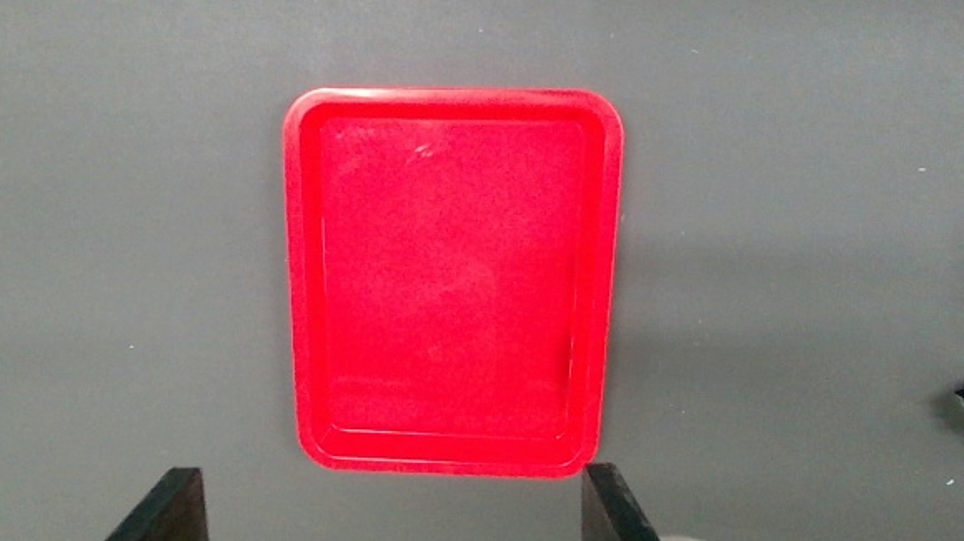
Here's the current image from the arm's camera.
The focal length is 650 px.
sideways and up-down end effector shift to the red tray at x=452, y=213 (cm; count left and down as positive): -2.3, -7.0
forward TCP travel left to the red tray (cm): 38.3
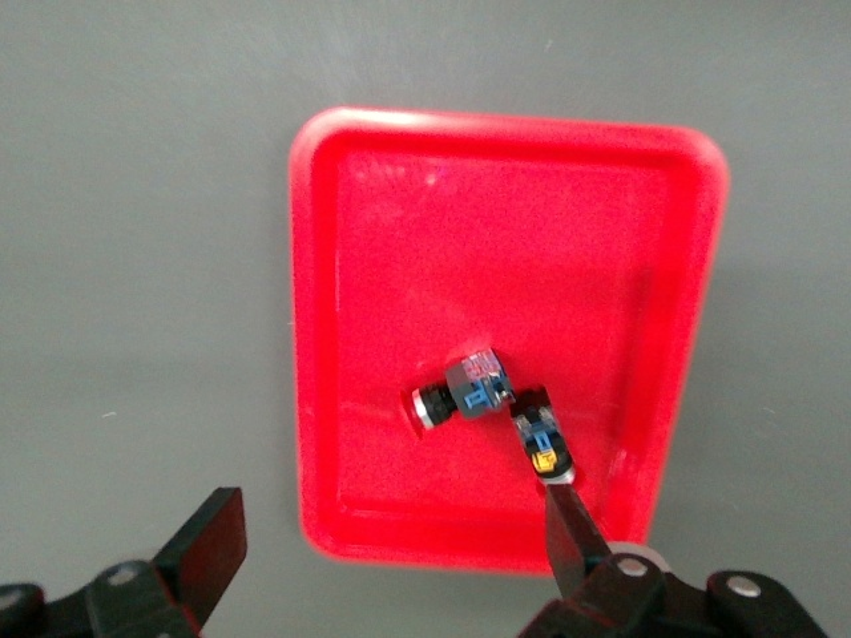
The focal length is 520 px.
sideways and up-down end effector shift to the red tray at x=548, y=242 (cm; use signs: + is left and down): -9.0, -10.1
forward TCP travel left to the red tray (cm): 19.4
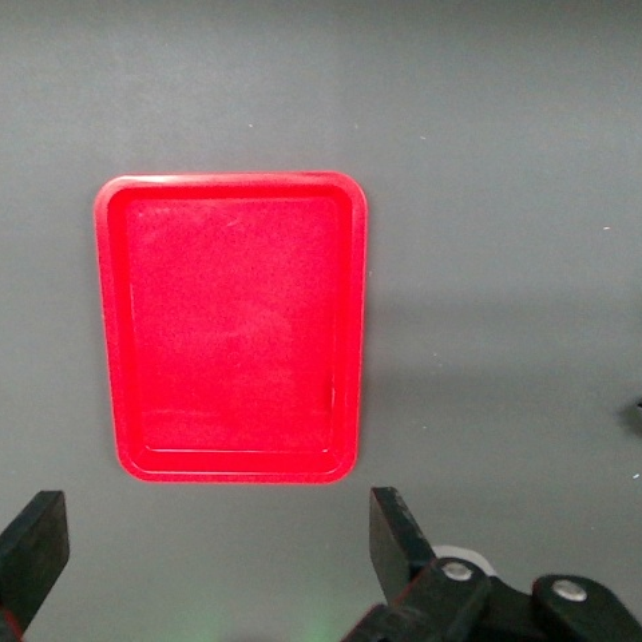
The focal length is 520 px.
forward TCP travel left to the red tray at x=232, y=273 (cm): 38.5
